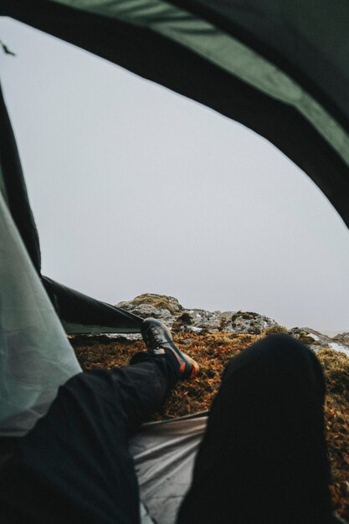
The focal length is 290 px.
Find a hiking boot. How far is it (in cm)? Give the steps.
Position in the image: (166, 346)
Endpoints: (143, 321), (195, 376)
Size in pixels = √((195 - 143)² + (376 - 321)²) = 76 px
Actual size ≈ 27.0 cm
Distance = focal length × actual size / size in pixels = 290 × 27.0 / 76 = 103.0 cm
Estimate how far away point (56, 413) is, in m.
0.552
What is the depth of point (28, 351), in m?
0.730
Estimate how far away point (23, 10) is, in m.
0.557
